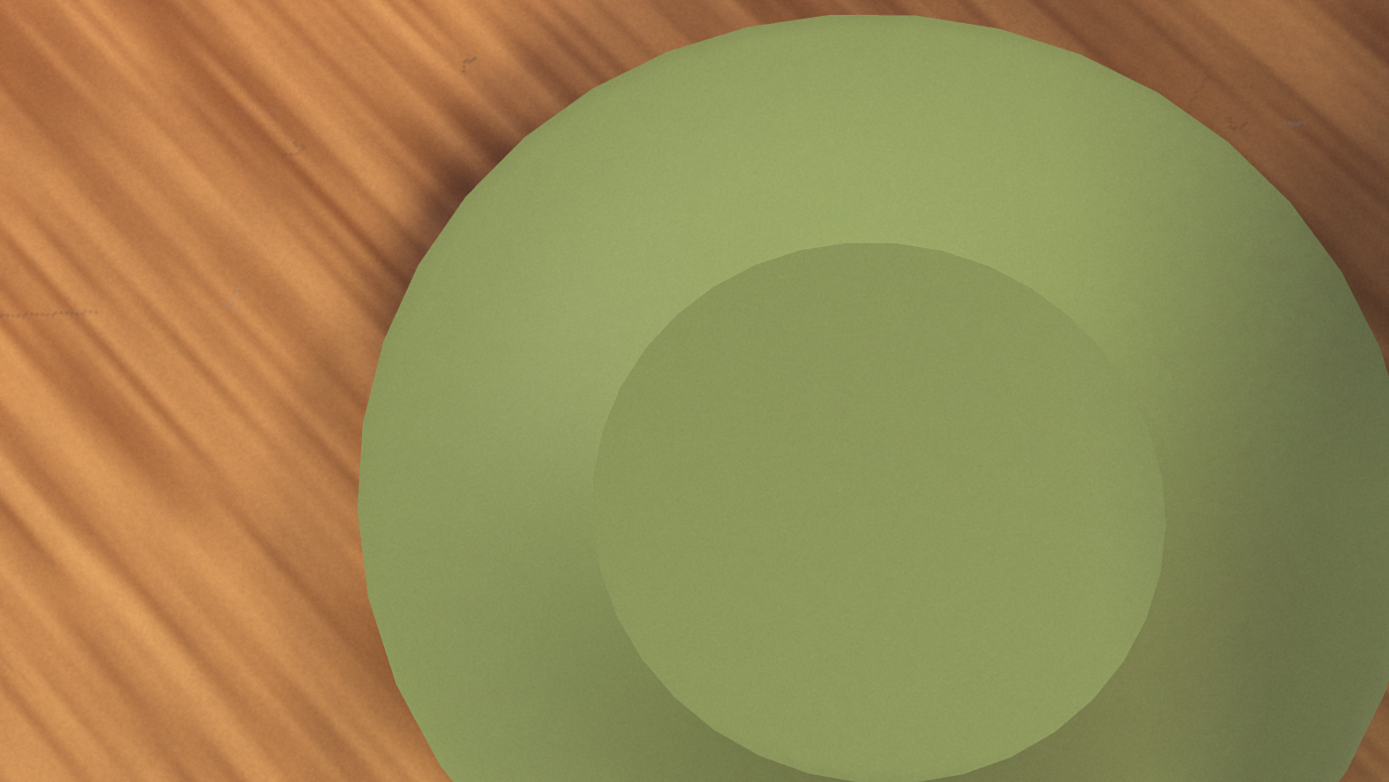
distance from the plate seen at <879, 436> to pixel <396, 589> is roughly 8 centimetres
The camera sees the plate seen at <879, 436> at a depth of 38 centimetres.
Measured point to point, pixel <1289, 537> and pixel <92, 530> are 19 centimetres apart.
Measured from the camera, pixel <702, 213> is 39 centimetres away.
Pixel <291, 383> is at a depth of 39 centimetres.
Along the camera's viewing axis, pixel <465, 736> is 35 centimetres out.
